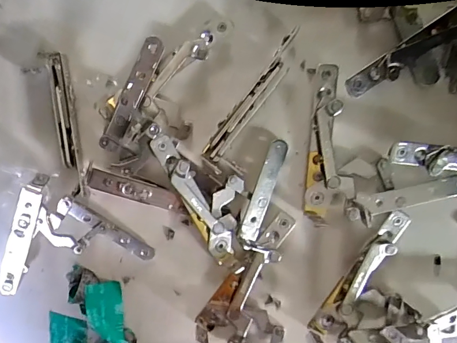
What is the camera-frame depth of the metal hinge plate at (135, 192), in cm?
39.4
